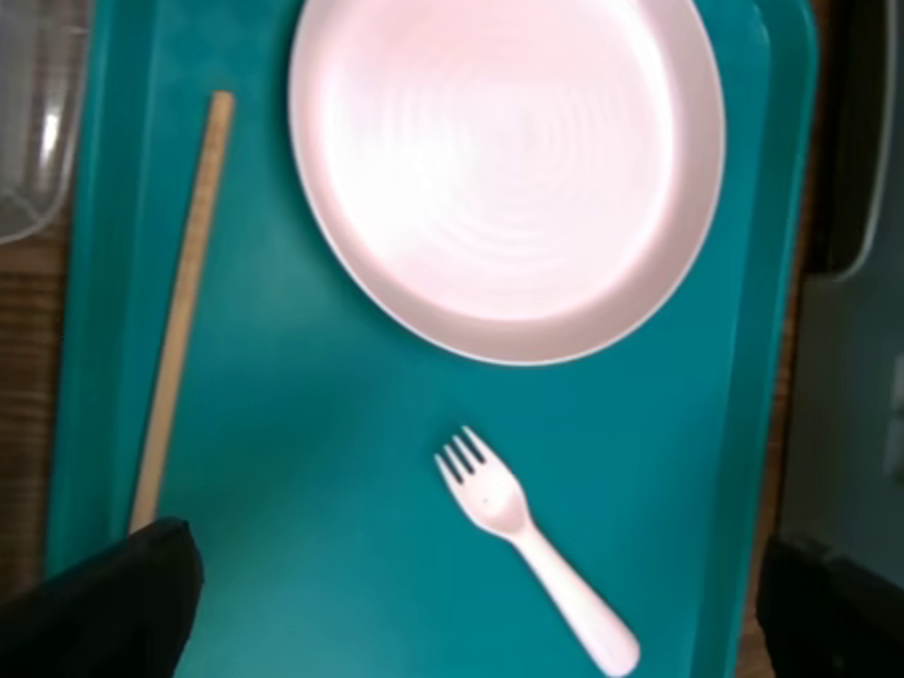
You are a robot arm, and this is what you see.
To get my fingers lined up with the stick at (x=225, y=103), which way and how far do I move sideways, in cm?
8.8 centimetres to the left, more or less.
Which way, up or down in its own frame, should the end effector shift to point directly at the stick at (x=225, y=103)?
Shift up.
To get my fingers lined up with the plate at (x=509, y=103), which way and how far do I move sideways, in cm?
1.1 centimetres to the right, more or less.
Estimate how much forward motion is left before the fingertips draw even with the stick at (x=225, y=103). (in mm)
The stick at (x=225, y=103) is 162 millimetres ahead.
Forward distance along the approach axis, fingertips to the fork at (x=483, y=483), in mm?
The fork at (x=483, y=483) is 144 millimetres ahead.
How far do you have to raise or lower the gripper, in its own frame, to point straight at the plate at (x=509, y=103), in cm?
It's 3.6 centimetres up.
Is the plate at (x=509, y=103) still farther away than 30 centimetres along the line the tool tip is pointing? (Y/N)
N
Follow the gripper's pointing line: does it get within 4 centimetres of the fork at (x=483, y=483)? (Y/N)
N
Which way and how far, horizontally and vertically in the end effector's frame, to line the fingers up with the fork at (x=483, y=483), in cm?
Go 0.1 centimetres to the right and 10.7 centimetres down.
